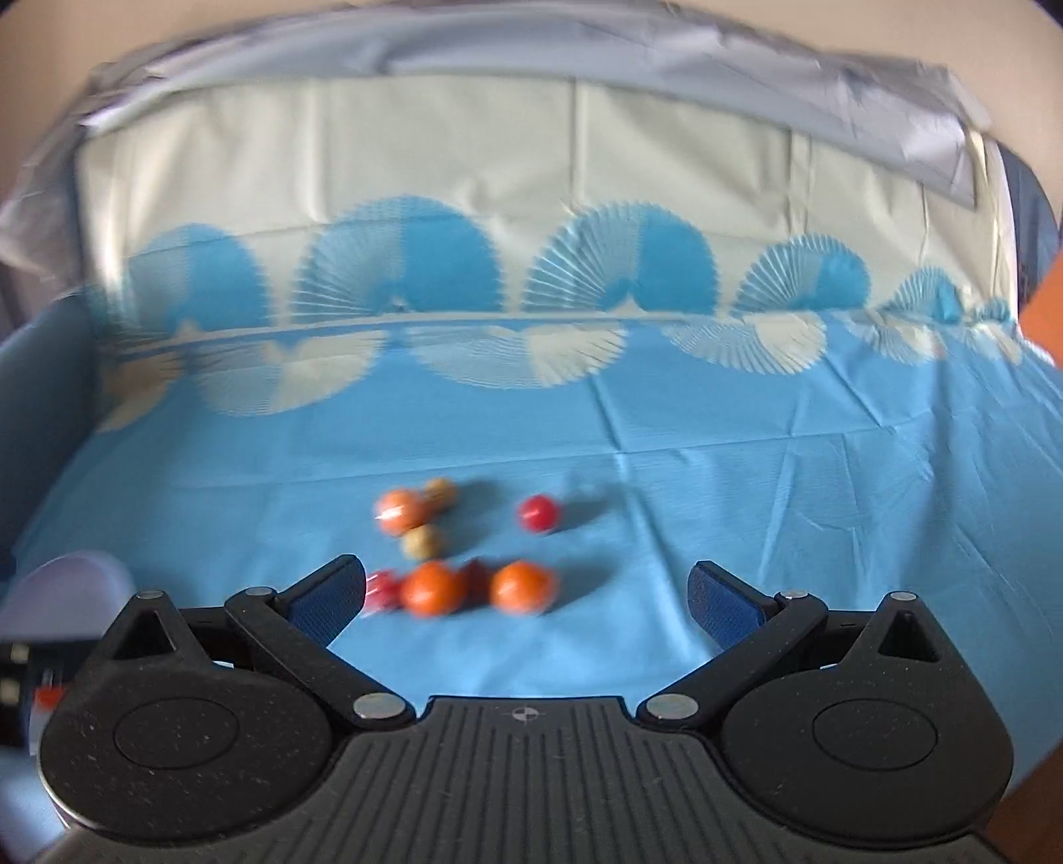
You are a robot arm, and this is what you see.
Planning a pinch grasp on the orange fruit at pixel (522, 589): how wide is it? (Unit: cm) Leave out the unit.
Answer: 4.4
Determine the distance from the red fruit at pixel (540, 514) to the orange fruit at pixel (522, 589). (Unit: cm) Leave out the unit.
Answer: 6.8
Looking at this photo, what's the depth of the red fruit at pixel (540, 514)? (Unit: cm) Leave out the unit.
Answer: 35.8
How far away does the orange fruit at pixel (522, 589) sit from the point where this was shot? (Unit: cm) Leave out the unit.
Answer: 30.5
